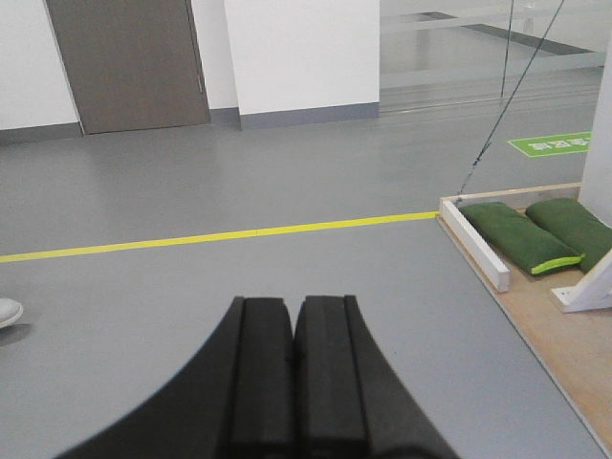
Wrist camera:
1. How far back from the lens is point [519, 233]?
62.0 inches
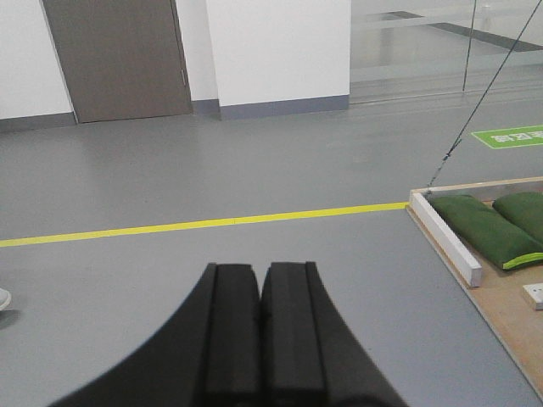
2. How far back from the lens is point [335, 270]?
57.6 inches
